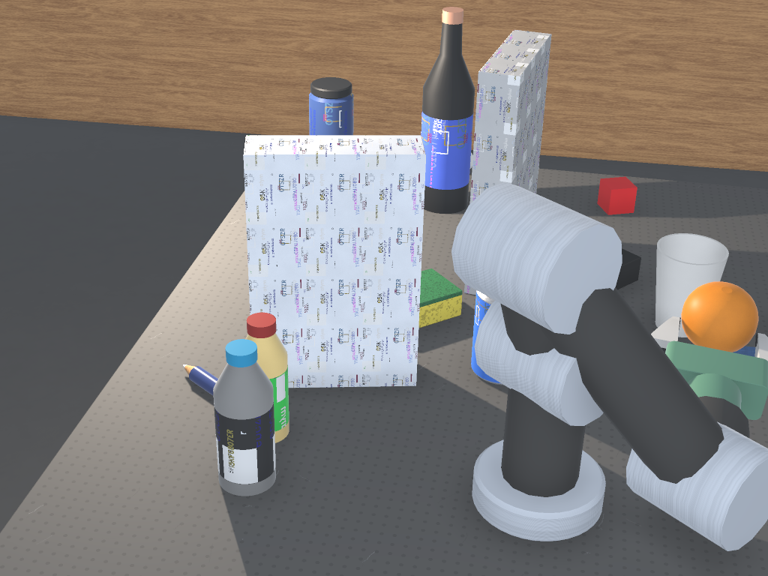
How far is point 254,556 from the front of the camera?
104.6 centimetres

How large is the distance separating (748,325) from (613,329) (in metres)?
0.323

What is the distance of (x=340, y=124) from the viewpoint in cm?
178.2

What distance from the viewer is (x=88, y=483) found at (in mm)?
1133

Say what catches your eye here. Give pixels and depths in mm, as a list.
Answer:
- bottle (448, 121): 1634 mm

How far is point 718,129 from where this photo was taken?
12.685 feet

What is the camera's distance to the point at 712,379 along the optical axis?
44.16 inches

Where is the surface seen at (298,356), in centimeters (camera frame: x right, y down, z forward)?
(-9.7, 7.7, 126.8)

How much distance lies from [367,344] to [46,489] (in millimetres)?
375

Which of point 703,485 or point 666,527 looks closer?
point 703,485

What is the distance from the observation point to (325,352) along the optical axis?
4.158 feet

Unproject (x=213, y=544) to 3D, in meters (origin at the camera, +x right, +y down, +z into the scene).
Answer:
(-0.160, 0.242, 1.059)

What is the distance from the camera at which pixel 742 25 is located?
368.7 cm

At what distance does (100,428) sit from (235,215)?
544 millimetres

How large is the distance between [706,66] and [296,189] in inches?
115.07

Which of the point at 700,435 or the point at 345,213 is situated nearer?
the point at 700,435

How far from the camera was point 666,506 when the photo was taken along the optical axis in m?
1.039

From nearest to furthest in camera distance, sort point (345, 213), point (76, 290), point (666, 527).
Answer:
point (666, 527) → point (345, 213) → point (76, 290)
